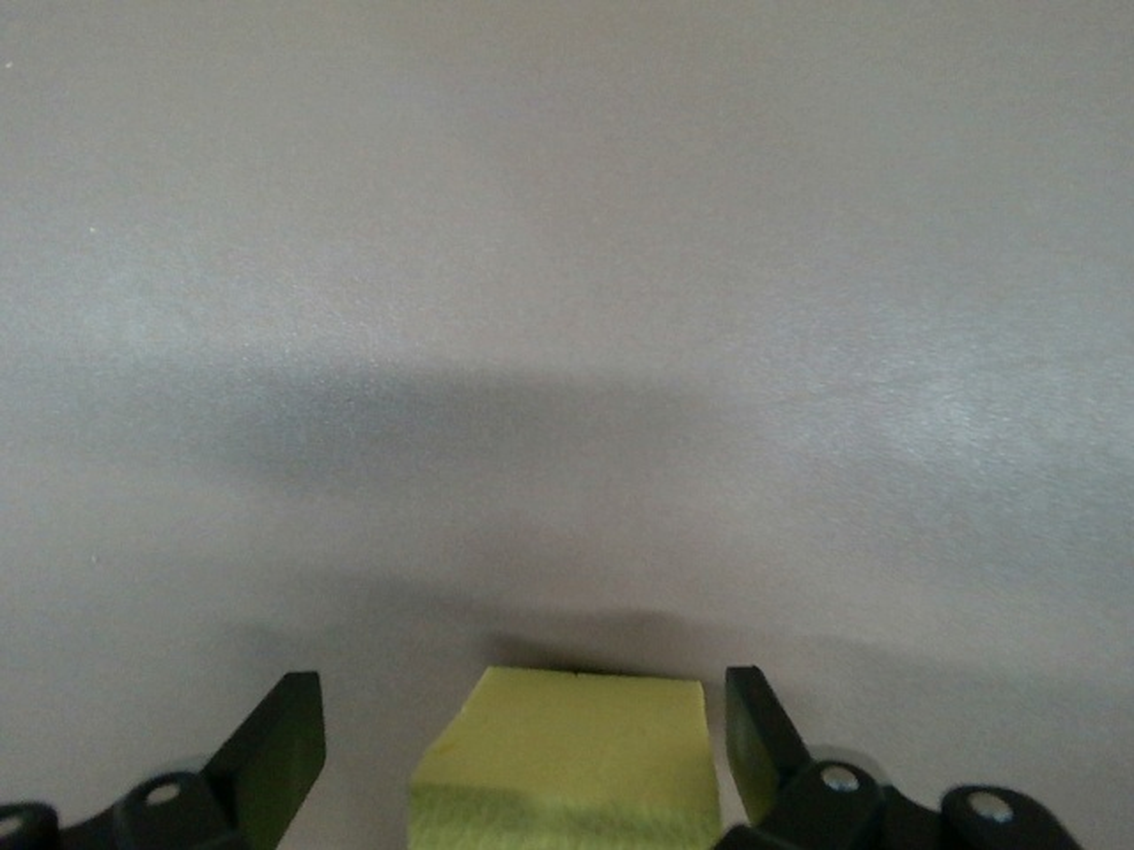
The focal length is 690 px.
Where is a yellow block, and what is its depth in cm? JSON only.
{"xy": [578, 751], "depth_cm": 14.5}
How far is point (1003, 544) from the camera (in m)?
0.175
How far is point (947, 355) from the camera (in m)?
0.176
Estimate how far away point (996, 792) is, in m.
0.096
